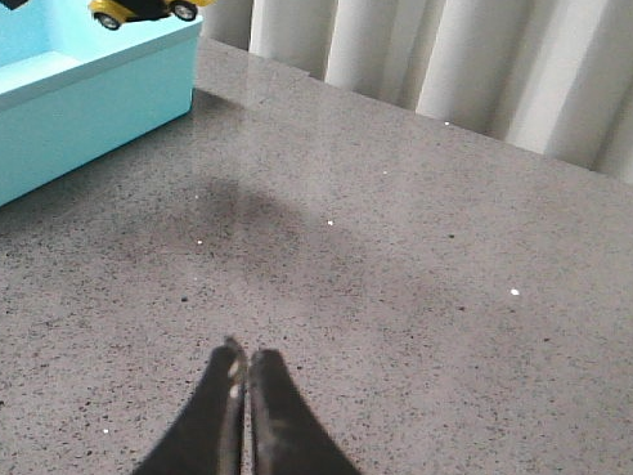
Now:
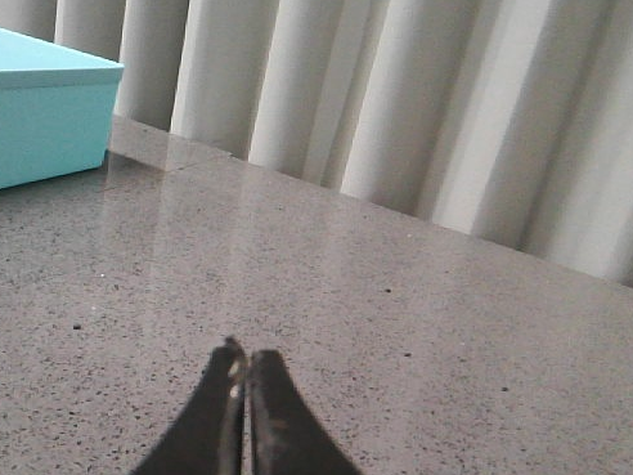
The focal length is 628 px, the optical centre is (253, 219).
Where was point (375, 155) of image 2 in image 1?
[450, 75]
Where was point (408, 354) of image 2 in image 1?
[462, 308]
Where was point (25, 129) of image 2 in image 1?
[121, 100]
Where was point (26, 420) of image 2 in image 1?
[156, 389]
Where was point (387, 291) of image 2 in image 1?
[451, 237]
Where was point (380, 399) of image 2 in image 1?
[432, 356]
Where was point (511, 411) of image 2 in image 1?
[548, 362]
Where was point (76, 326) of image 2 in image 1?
[183, 298]
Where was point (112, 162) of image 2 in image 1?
[198, 103]
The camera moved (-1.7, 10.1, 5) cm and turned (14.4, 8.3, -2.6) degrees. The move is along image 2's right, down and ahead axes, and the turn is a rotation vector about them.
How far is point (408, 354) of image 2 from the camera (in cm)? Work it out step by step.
Same point in image 1: (462, 308)
Lens distortion: small
Without the rotation = (462, 308) rotated by (-14.4, -8.3, 2.6) degrees = (368, 480)
Disparity in y = 480 - 354 = 126 px
Pixels from centre = 480 - 219 = 261 px
Depth = (focal length * move down - pixels from centre * move ahead) / disparity = (628 * 10.1 - 261 * 5) / 126 = (6342.8 - 1305) / 126 = 5037.8 / 126 = 40.0 cm
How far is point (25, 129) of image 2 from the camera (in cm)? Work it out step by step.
Same point in image 1: (121, 100)
Lens distortion: small
Without the rotation = (121, 100) rotated by (-14.4, -8.3, 2.6) degrees = (27, 250)
Disparity in y = 250 - 129 = 121 px
Pixels from centre = 250 - 219 = 31 px
Depth = (focal length * move down - pixels from centre * move ahead) / disparity = (628 * 10.1 - 31 * 5) / 121 = (6342.8 - 155) / 121 = 6187.8 / 121 = 51.1 cm
